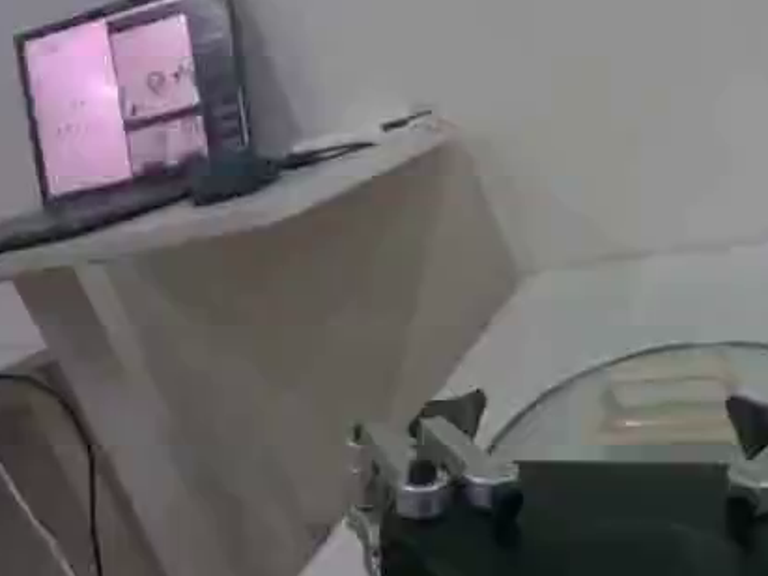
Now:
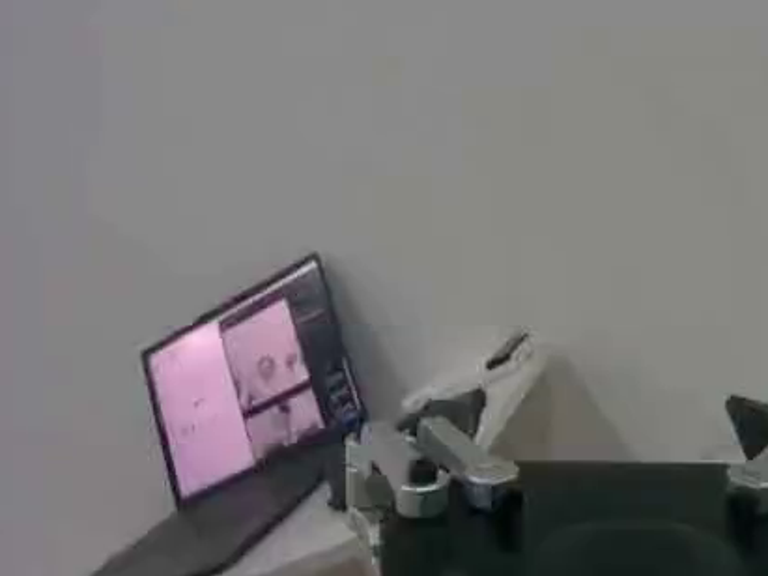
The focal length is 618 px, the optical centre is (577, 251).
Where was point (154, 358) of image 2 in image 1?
[30, 45]
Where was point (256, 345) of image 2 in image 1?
[148, 56]
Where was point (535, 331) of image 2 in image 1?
[439, 110]
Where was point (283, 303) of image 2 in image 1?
[181, 19]
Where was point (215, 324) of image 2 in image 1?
[104, 24]
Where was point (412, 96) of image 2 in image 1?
out of view
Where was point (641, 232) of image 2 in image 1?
[565, 33]
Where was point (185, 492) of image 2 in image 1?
[54, 192]
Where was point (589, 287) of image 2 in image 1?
[502, 77]
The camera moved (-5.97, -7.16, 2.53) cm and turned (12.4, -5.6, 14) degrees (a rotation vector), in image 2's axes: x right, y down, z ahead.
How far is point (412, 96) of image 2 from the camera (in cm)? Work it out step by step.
In image 1: out of view, so can't triangulate
Estimated depth ~ 75.9 cm
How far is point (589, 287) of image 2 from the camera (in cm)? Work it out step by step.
In image 1: (502, 77)
Lens distortion: small
With the camera's turn undone = (502, 77) rotated by (-12.4, 5.6, -14) degrees = (542, 230)
Parallax in y = 230 - 287 = -57 px
Pixels from centre = 230 - 251 = -21 px
Depth = (focal length * move down - pixels from centre * move ahead) / parallax = (618 * (-7.16) - (-21) * 2.53) / (-57) = (-4424.88 - (-53.13)) / (-57) = -4371.75 / (-57) = 76.7 cm
